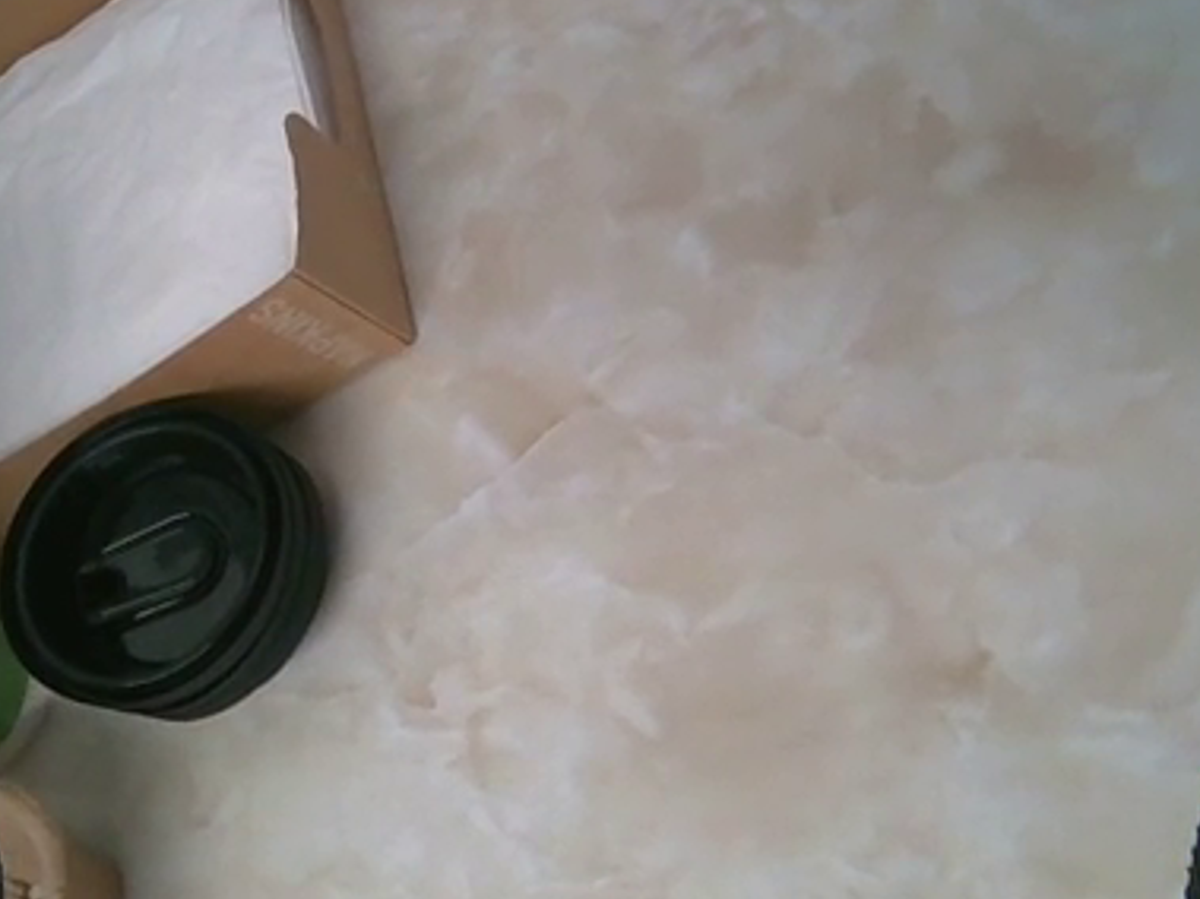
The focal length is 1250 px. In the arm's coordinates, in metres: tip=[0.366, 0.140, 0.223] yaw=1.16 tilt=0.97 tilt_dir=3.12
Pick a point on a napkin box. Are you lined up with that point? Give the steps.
Napkin box: pixel (115, 229)
Spot straight below the gripper: (1073, 880)
Gap right in the picture: about -0.286 m
Gap up in the picture: about 0.219 m
Picture right, in the arm's axes = (cos(yaw), sin(yaw)) = (cos(1.16), sin(1.16)) = (0.399, 0.917)
Picture up, in the arm's axes = (-sin(yaw), cos(yaw)) = (-0.917, 0.399)
Move = gap right * picture right + gap up * picture up = -0.286 * (0.399, 0.917) + 0.219 * (-0.917, 0.399) = (-0.315, -0.175) m
New position = tip + move = (0.366, 0.140) + (-0.315, -0.175) = (0.051, -0.035) m
Distance to move = sqrt((-0.315)^2 + (-0.175)^2) = 0.360 m
Lined up (within 0.02 m)? 0.360 >= 0.02, so no
